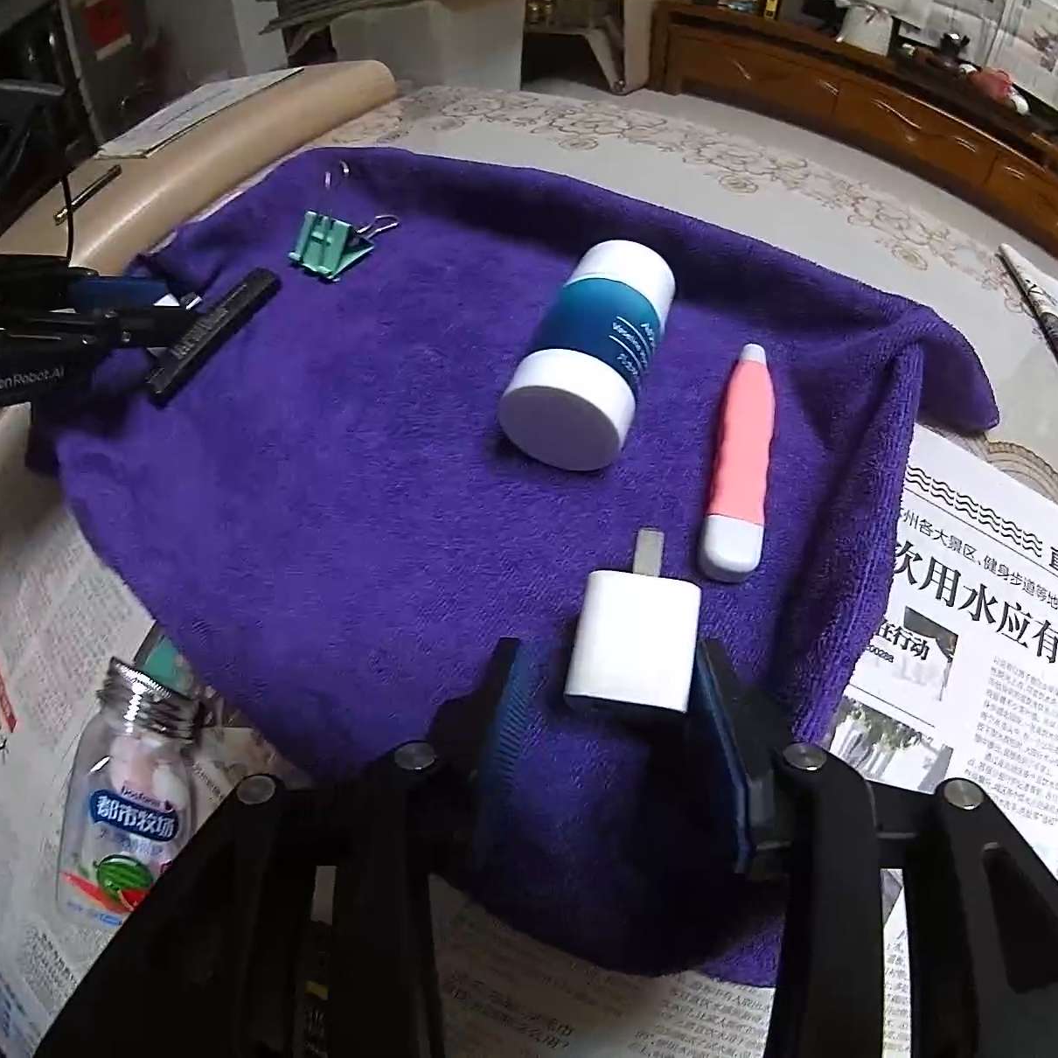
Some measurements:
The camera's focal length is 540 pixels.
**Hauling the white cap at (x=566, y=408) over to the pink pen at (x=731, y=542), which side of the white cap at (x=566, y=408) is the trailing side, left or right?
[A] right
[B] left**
B

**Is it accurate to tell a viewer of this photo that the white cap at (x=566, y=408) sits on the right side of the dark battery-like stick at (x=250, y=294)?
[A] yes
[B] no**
A

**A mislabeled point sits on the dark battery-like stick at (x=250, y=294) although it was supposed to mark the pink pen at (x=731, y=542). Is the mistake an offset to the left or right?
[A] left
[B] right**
A

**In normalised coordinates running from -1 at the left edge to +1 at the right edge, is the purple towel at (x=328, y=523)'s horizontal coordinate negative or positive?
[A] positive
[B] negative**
B

